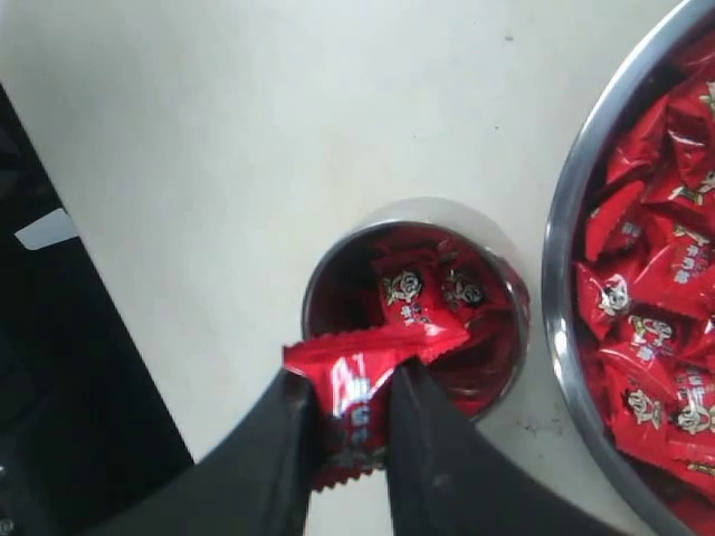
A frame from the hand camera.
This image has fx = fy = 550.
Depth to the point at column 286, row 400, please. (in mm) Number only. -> 93
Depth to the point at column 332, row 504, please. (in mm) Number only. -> 263
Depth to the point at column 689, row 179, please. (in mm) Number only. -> 193
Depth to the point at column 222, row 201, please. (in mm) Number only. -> 259
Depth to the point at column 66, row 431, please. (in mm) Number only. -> 310
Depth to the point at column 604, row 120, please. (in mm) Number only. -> 181
